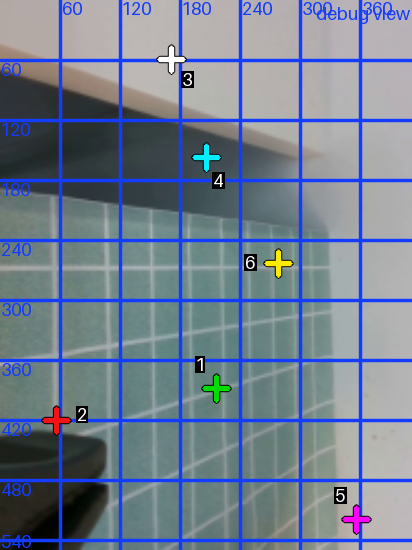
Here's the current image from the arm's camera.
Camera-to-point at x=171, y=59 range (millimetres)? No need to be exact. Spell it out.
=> Three hundred ninety-seven millimetres
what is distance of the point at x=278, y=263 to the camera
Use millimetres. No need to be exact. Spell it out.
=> Five hundred eleven millimetres
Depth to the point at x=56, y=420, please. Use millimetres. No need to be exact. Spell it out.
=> Three hundred one millimetres
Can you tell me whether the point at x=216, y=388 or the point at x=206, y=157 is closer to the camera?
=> The point at x=216, y=388
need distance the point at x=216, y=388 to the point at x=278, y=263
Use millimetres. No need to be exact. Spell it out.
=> One hundred forty-nine millimetres
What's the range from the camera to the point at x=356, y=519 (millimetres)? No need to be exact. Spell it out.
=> Five hundred eighty-nine millimetres
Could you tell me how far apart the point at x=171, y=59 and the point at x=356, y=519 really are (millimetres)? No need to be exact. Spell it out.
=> Five hundred twenty millimetres
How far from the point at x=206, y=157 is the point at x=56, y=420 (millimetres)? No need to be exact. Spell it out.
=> Four hundred eighty-five millimetres
